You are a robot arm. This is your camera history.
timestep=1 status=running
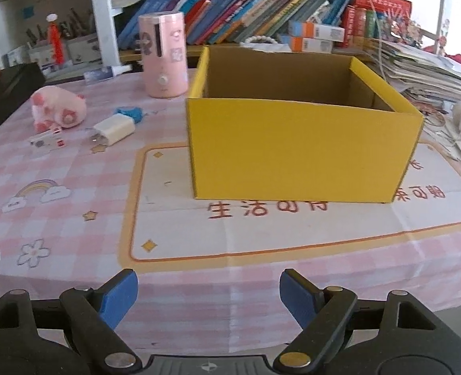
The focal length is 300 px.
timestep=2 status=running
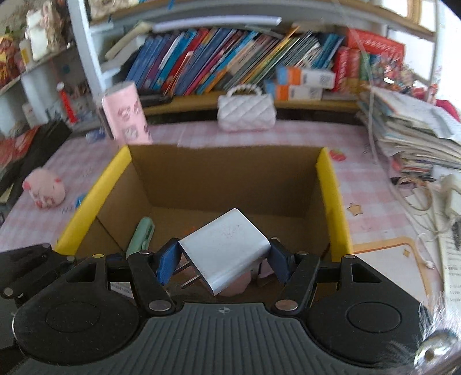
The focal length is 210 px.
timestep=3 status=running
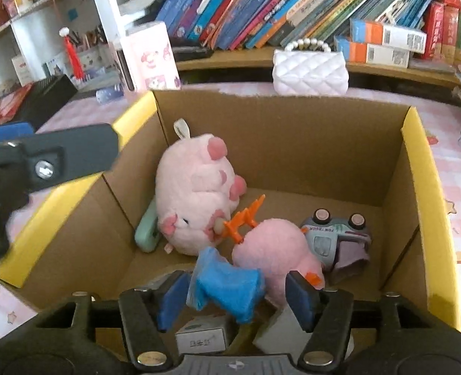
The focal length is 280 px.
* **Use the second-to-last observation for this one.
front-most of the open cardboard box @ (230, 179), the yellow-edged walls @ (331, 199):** The yellow-edged walls
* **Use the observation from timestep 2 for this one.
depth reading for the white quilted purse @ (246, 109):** 43 cm
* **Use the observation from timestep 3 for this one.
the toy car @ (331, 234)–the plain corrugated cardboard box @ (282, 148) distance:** 9 cm
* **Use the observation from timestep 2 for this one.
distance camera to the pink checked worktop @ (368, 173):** 33 cm
